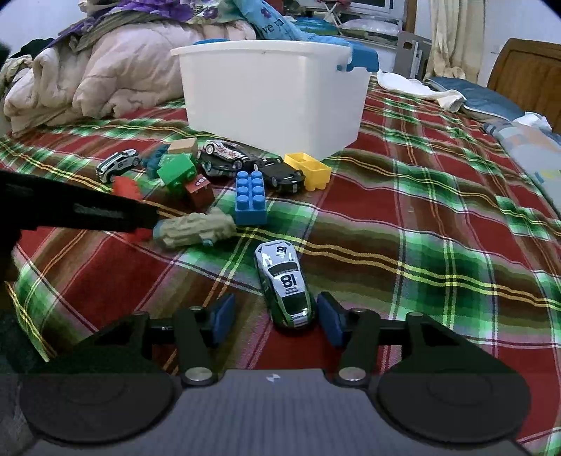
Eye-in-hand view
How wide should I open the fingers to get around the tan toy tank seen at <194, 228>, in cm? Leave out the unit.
2.5
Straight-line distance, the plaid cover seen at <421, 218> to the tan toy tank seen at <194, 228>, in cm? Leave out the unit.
20.2
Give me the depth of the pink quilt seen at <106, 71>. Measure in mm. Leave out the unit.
400
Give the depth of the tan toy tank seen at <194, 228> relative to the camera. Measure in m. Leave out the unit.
0.189
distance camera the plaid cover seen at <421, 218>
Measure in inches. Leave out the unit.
8.7
